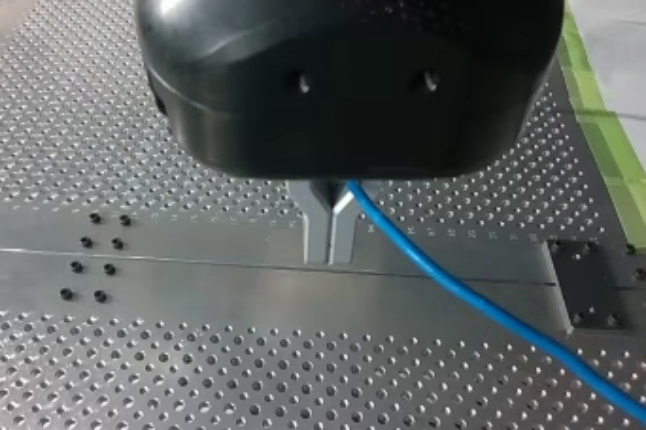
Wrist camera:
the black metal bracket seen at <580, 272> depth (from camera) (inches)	21.1
